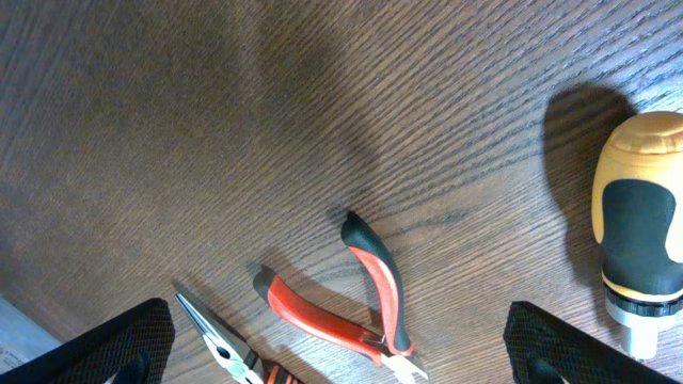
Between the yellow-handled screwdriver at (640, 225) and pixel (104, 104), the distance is 21.9 centimeters.
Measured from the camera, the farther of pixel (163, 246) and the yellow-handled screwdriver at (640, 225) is pixel (163, 246).
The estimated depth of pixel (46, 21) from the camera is 14.8 centimeters.
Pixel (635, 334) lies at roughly 14.1 centimeters from the camera.
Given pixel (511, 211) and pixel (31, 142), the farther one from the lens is pixel (31, 142).
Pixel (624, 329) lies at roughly 14.6 centimeters from the camera.
